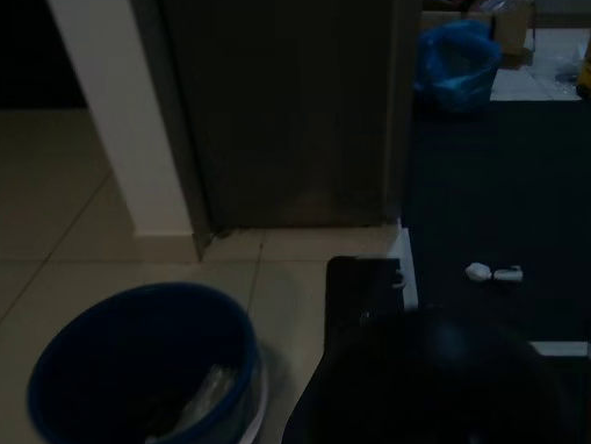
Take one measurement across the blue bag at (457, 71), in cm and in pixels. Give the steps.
Physical size ≈ 30.3 cm
Endpoints: (454, 111), (462, 20)
Size in the image = √((462 - 454)² + (111 - 20)²) = 91 px
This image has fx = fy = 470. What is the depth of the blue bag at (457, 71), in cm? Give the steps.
Distance = focal length × physical size / size in the image = 470 × 30.3 / 91 = 156.5 cm
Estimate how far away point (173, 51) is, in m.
0.901
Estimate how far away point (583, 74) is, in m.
1.831
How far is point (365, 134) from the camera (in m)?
1.038
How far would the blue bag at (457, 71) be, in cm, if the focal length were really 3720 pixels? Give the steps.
Distance = focal length × physical size / size in the image = 3720 × 30.3 / 91 = 1238.6 cm
